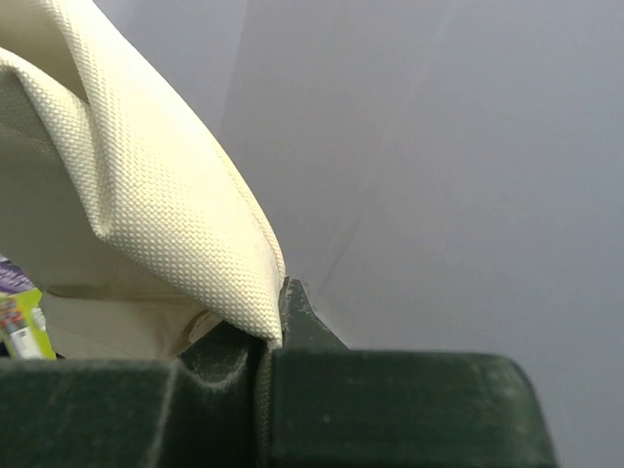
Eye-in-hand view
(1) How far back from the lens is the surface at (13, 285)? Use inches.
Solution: Around 26.0 inches
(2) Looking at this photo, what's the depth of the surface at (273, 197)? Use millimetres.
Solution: Around 892 millimetres
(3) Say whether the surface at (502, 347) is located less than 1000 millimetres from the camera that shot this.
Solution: Yep
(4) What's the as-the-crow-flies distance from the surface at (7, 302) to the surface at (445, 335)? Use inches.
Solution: Around 26.7 inches
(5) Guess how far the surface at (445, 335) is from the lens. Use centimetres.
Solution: Around 69.6 centimetres
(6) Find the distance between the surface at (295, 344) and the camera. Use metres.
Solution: Around 0.084 metres
